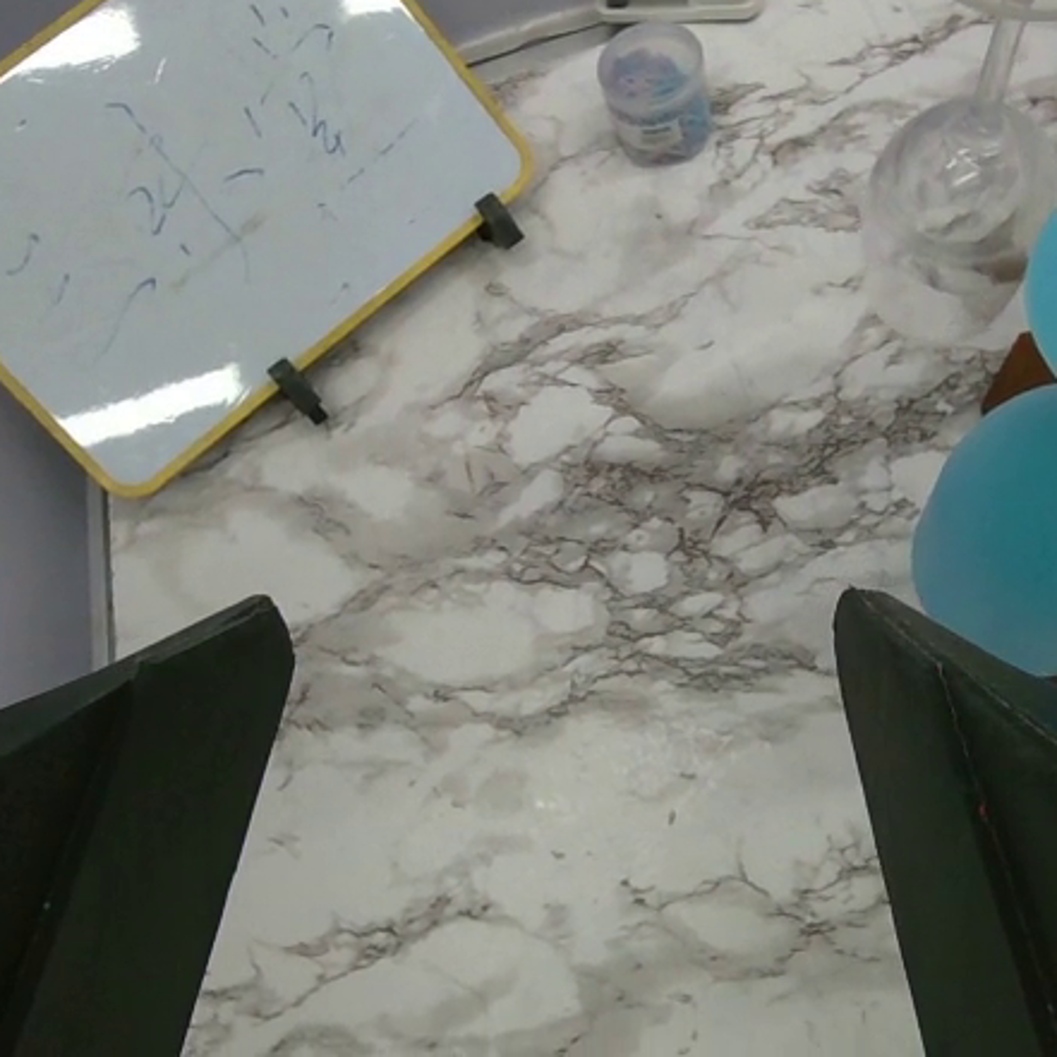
Input: Could you tell me whether the small blue-lidded jar would fit into a gap 30 mm wide? Reply YES or NO.
Output: NO
Input: At what distance from the camera does the small whiteboard appear (mm)? A rough figure will do. Use a full sentence.
Output: The small whiteboard has a depth from the camera of 497 mm.
